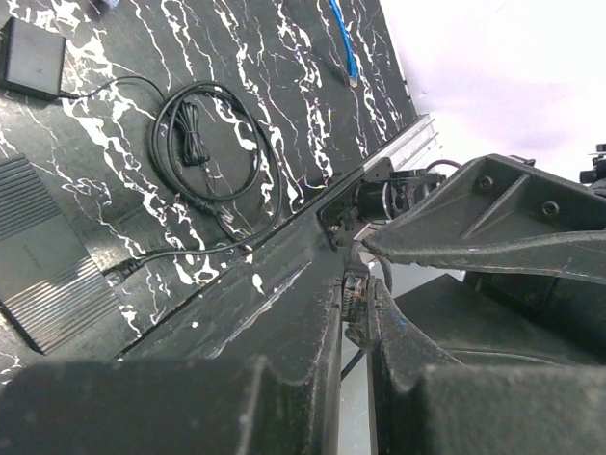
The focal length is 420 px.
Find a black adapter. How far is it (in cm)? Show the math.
Pixel: (34, 47)
Edges: (26, 95), (35, 26)
Size in the image = √((35 − 26)² + (95 − 26)²) = 70 px
True size ≈ 5.2 cm
Distance from the camera = focal length × true size ÷ size in the image = 420 × 5.2 ÷ 70 = 31.2 cm
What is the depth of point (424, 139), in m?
0.82
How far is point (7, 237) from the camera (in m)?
0.30
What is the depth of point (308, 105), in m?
0.57
